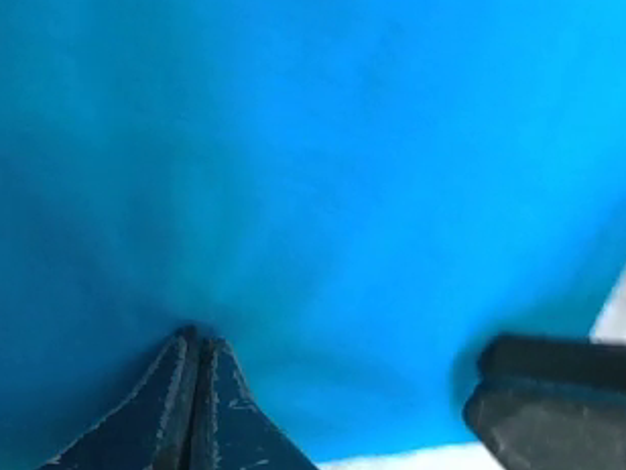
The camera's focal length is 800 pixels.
the teal cloth at (200,33) depth value ... 12.9cm
distance to the spot at (529,302) minus distance to the spot at (444,235) ... 3.6cm
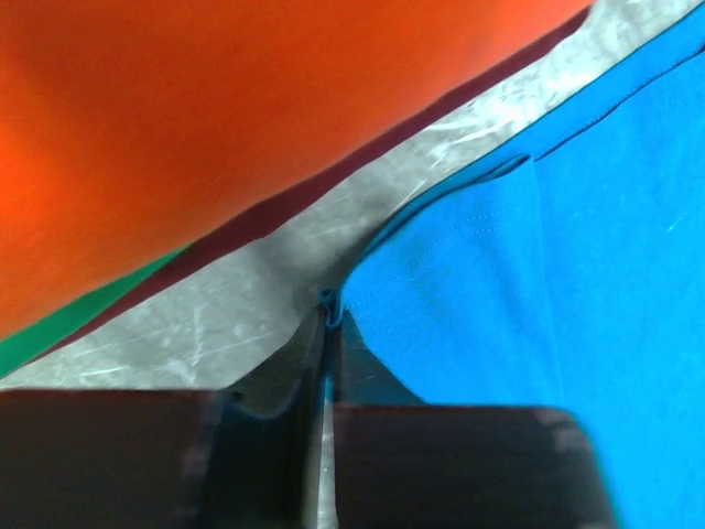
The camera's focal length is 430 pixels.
the dark red t-shirt at (275,209) depth value ... 15.5cm
